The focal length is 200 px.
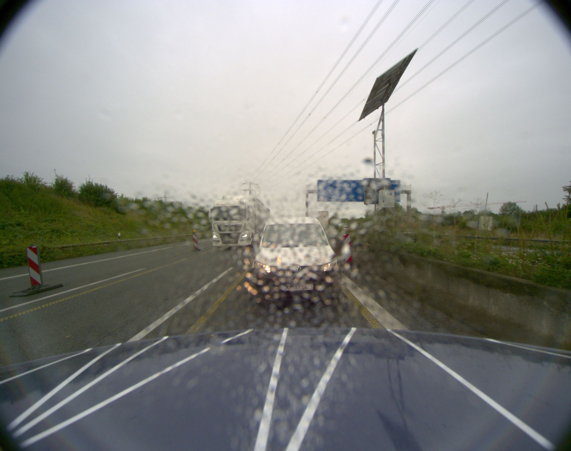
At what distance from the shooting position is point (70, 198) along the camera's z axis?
21815 millimetres

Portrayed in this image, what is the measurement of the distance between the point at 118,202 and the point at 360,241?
1303 inches

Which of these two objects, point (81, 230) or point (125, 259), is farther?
point (81, 230)

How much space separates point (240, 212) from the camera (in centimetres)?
1514

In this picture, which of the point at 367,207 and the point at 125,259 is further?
the point at 125,259

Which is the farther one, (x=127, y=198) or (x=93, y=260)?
(x=127, y=198)

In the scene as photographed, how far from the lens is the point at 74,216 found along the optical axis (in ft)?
63.9

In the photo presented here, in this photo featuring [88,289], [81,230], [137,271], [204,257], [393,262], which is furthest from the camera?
[81,230]

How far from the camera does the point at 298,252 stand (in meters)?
4.10

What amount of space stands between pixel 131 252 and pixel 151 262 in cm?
610

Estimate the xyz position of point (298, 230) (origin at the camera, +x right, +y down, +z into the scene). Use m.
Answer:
(0.31, 0.06, 5.15)

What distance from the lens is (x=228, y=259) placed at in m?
10.2

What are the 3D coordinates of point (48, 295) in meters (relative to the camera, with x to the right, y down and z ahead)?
(-6.21, 1.77, 5.23)

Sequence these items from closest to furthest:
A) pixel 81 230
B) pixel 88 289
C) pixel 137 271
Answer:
pixel 88 289
pixel 137 271
pixel 81 230

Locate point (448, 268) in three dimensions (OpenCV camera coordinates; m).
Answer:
(3.20, 0.81, 3.97)

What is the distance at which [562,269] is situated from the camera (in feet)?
6.99

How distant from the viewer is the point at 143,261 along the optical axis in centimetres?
1050

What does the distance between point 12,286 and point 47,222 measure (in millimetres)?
14621

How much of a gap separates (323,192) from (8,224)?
36510mm

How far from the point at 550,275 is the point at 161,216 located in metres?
39.5

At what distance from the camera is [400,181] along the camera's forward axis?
38559 mm

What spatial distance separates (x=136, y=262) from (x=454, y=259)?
42.1ft

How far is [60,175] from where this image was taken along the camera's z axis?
69.2 feet
